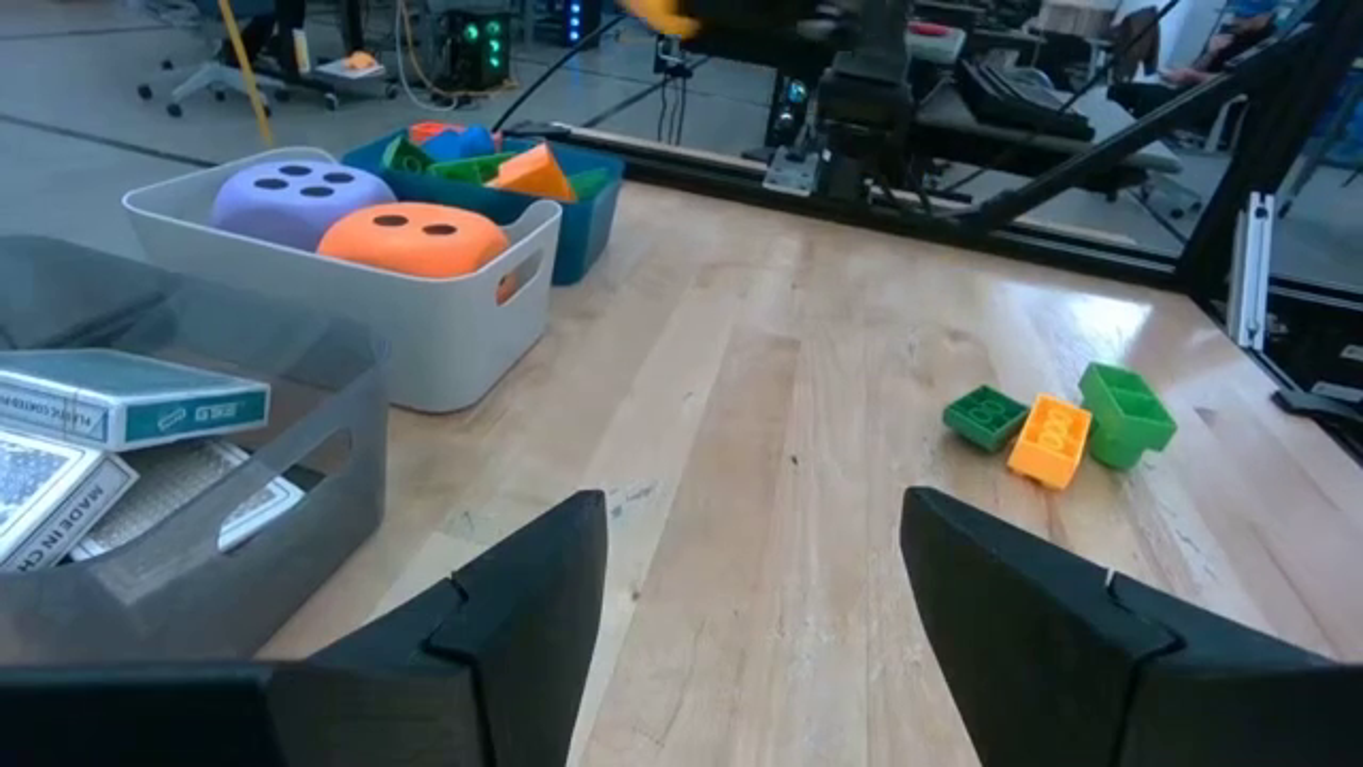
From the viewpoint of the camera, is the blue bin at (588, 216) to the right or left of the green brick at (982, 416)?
left
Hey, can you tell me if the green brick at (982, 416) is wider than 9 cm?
no
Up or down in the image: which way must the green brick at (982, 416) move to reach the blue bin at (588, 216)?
up
